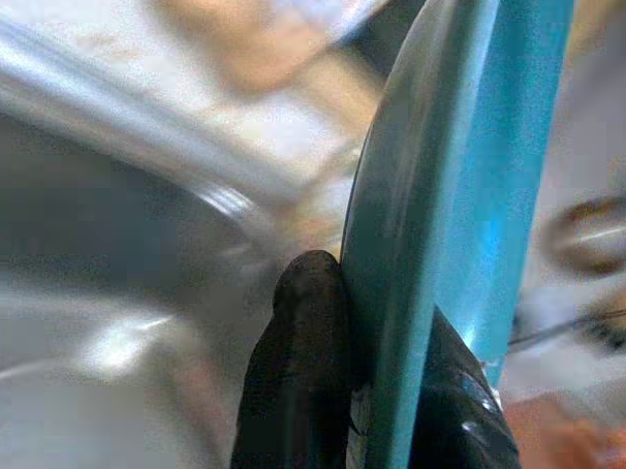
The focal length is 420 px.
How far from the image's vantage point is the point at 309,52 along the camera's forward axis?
0.41 metres

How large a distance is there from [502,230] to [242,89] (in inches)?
11.71

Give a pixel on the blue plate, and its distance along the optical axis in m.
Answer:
(443,217), 0.058 m

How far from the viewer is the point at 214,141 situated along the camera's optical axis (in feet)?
1.35

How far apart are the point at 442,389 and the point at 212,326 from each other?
36.4 centimetres

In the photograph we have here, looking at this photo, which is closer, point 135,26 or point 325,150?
point 135,26

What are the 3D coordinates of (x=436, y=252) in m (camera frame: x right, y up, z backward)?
(0.017, -0.003, -0.058)

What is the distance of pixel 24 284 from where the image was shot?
318 mm

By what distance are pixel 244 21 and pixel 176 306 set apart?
0.27 meters

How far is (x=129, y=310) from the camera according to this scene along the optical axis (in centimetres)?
37.5

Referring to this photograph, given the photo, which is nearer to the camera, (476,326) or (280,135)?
(476,326)

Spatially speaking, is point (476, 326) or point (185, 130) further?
point (185, 130)

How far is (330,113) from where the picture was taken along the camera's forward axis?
494 millimetres

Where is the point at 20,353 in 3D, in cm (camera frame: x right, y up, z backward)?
(-20.9, -8.5, -29.5)

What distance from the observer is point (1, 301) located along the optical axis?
30.6 centimetres

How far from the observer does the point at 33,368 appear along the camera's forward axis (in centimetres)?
29.5

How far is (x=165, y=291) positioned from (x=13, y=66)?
20.8 centimetres

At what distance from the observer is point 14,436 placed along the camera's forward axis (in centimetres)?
25.9
